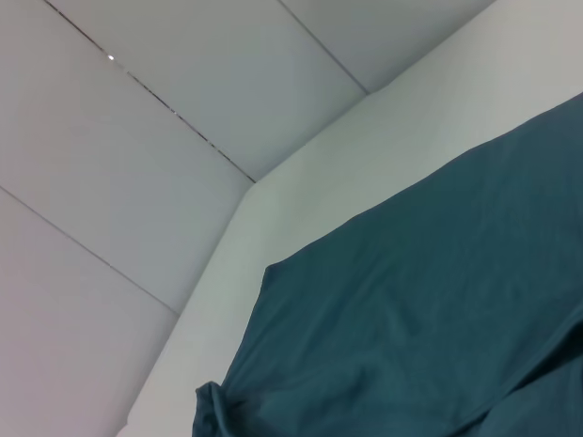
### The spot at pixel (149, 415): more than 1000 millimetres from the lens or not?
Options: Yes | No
No

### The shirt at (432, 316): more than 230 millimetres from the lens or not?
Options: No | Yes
Yes

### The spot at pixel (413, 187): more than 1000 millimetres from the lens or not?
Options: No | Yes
No

